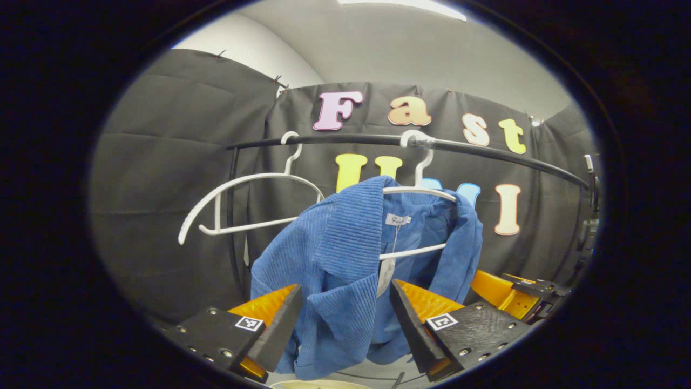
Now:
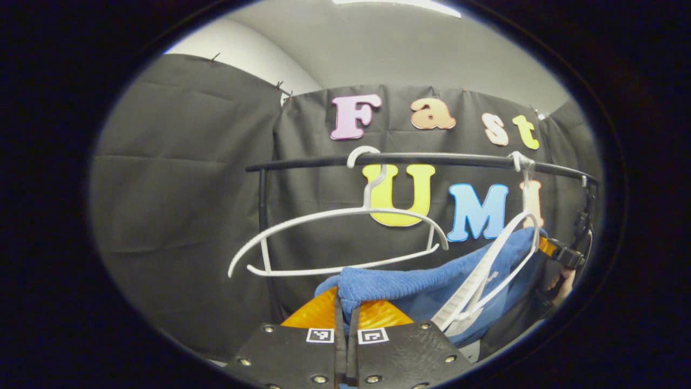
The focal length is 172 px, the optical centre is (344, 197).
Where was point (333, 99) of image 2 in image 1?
[321, 94]
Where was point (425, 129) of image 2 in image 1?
[400, 125]
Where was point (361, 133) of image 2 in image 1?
[340, 126]
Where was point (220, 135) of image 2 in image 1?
[218, 122]
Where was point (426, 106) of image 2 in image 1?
[405, 103]
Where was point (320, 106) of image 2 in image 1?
[309, 99]
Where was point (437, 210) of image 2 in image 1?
hidden
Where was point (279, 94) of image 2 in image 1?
[277, 87]
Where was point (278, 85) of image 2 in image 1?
[277, 79]
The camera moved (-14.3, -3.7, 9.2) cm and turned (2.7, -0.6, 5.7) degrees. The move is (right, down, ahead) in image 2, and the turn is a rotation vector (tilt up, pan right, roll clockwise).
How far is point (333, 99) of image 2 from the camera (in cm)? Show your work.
In image 1: (321, 94)
Lens distortion: too large to triangulate
Depth by eye: about 86.0 cm
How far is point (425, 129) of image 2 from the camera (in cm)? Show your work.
In image 1: (400, 125)
Lens distortion: too large to triangulate
Depth by eye: about 72.6 cm
